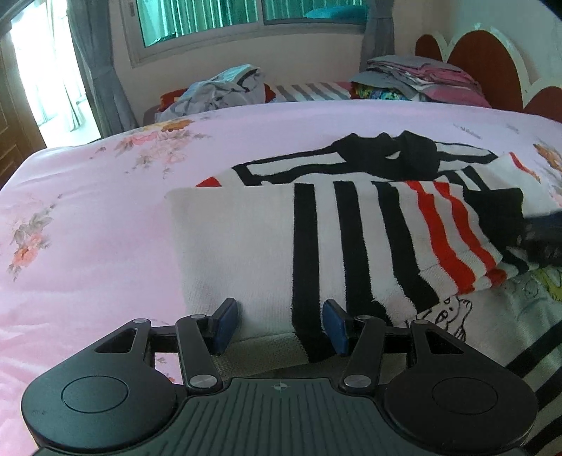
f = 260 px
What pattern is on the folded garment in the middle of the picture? Stripes
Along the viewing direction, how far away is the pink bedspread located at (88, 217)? 24.4 cm.
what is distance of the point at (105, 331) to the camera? 15.4 cm.
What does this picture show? A partly folded garment lies on a bed in front of a black gripper, with more clothes piled at the far side of the bed and a window behind.
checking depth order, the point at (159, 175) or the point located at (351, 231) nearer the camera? The point located at (351, 231).
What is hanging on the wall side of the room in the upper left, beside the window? A grey curtain
